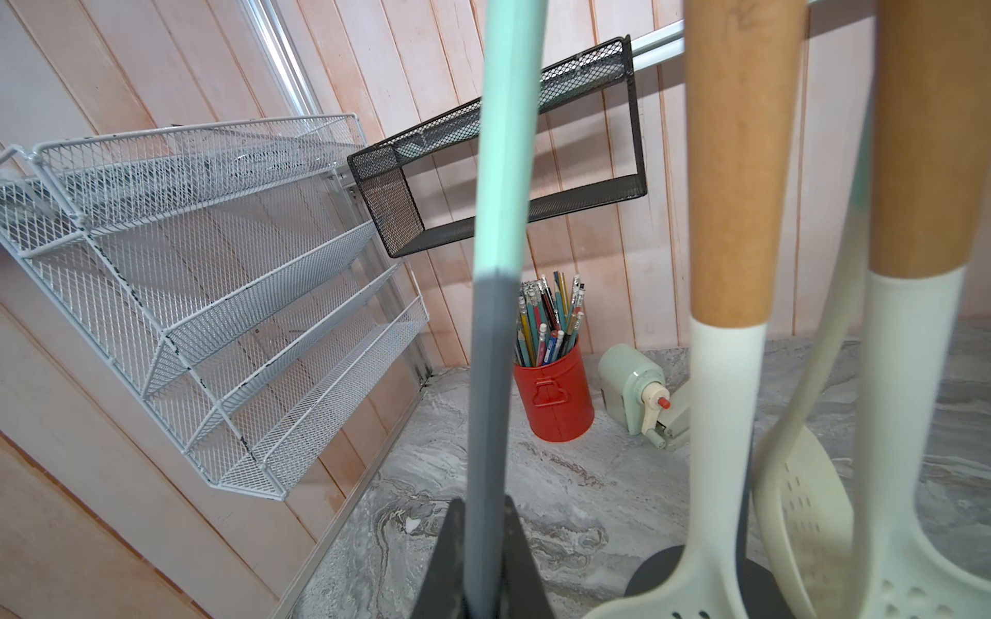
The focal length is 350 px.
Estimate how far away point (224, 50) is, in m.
0.494
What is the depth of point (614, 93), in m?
0.432
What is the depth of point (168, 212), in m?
0.347
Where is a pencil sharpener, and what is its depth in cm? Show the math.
Pixel: (641, 405)
Opposite edges: (620, 425), (664, 375)
Size in the image = sqrt((664 - 620)^2 + (425 - 375)^2) = 67 px
True size: about 7.5 cm
Distance from the camera = focal length * true size / size in the image = 350 * 7.5 / 67 = 39.2 cm
